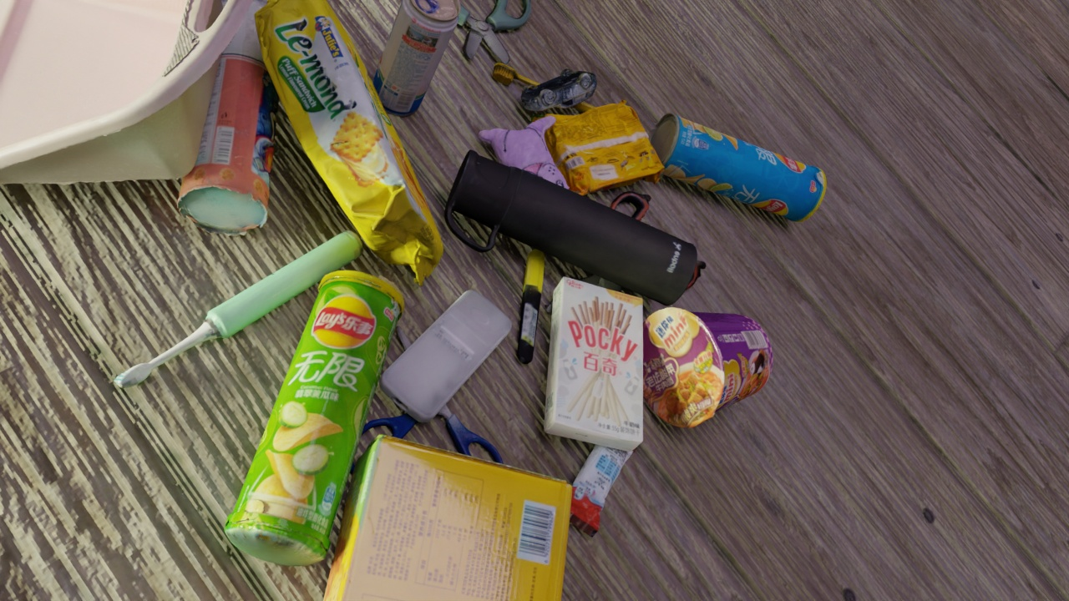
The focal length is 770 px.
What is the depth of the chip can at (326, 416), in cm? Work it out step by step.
Edge pixels: (365, 273), (268, 561)
Real size parallel to the image plane: about 22.8 cm
Size in pixels = sqrt((365 - 268)^2 + (561 - 273)^2) = 304 px
Depth = focal length * real size / size in pixels = 770 * 22.8 / 304 = 57.8 cm
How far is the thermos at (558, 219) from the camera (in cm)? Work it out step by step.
Edge pixels: (450, 190), (692, 286)
Real size parallel to the image plane: about 25.2 cm
Size in pixels = sqrt((692 - 450)^2 + (286 - 190)^2) = 260 px
Depth = focal length * real size / size in pixels = 770 * 25.2 / 260 = 74.6 cm
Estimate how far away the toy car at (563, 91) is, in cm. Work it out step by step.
Edge pixels: (523, 108), (596, 76)
Real size parallel to the image plane: about 8.8 cm
Size in pixels = sqrt((596 - 523)^2 + (108 - 76)^2) = 80 px
Depth = focal length * real size / size in pixels = 770 * 8.8 / 80 = 84.7 cm
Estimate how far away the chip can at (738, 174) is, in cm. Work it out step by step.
Edge pixels: (651, 138), (822, 202)
Real size parallel to the image plane: about 21.7 cm
Size in pixels = sqrt((822 - 651)^2 + (202 - 138)^2) = 183 px
Depth = focal length * real size / size in pixels = 770 * 21.7 / 183 = 91.3 cm
